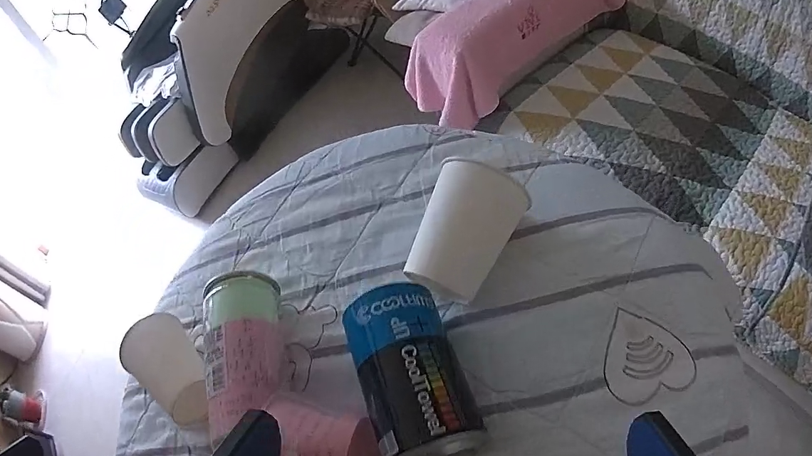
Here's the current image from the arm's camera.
The vertical direction in the picture that takes the blue-and-black can @ (420, 399) to the white paper cup @ (476, 206) is up.
Moving the white paper cup @ (476, 206) over to the pink cup @ (329, 451) requires a horizontal shift in the frame to the left.
In this shot, the vertical image direction of the white paper cup @ (476, 206) with respect to the pink cup @ (329, 451) is up.
